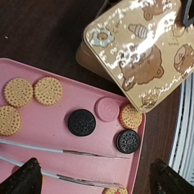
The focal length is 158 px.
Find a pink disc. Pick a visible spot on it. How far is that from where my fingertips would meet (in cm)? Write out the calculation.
Where the fingertips would meet: pixel (96, 168), depth: about 9.3 cm
Pink disc: pixel (107, 109), depth: about 28.0 cm
Forward = object depth - fingertip depth = 28.0 - 9.3 = 18.7 cm
Right of the fingertips: about 2.3 cm
Down from the fingertips: about -1.3 cm
Total distance = sqrt(forward^2 + right^2 + down^2) = sqrt(18.7^2 + 2.3^2 + (-1.3)^2) = 18.9 cm
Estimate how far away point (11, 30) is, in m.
0.264
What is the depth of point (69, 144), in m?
0.246
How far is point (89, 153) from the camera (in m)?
0.247
